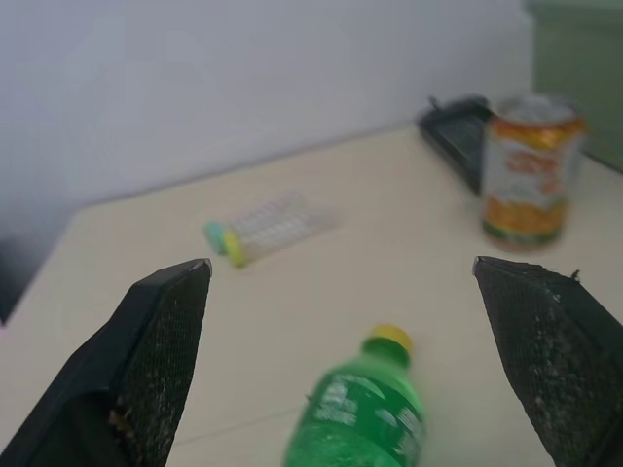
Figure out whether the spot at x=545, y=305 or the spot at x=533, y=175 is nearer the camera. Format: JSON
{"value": "spot at x=545, y=305"}
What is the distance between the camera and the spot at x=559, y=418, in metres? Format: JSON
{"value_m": 0.069}
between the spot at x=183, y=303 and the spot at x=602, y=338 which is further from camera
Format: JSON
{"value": "spot at x=183, y=303"}
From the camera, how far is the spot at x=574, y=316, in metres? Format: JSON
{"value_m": 0.065}
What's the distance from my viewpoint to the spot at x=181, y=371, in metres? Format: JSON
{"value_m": 0.080}
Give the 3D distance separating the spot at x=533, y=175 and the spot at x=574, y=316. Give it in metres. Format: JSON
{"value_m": 0.262}
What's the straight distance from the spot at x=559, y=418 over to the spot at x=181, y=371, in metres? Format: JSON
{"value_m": 0.073}
